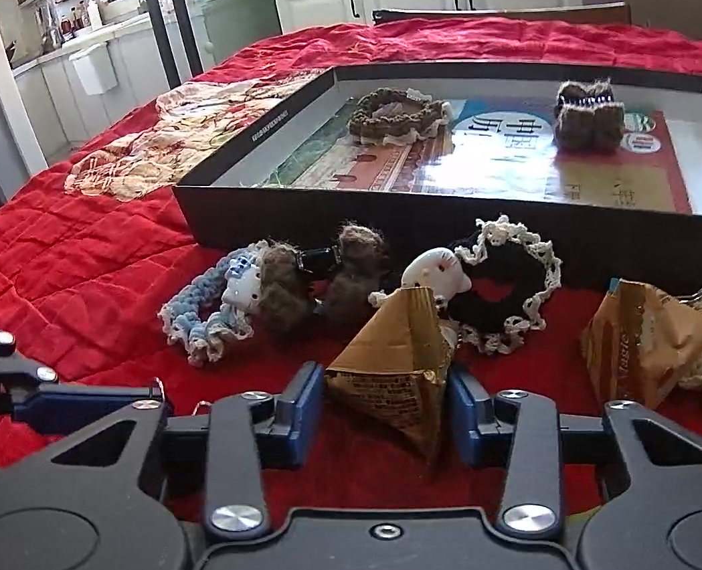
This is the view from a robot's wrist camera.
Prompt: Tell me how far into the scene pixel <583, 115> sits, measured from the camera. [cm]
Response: roughly 26.6 cm

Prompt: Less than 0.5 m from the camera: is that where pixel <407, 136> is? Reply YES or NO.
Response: YES

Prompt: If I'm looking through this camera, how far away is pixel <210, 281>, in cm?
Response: roughly 24.1 cm

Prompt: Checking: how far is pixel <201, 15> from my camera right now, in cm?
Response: roughly 185.8 cm

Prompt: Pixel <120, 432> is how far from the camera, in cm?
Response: roughly 8.1 cm

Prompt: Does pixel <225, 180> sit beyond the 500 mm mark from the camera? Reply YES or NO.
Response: NO

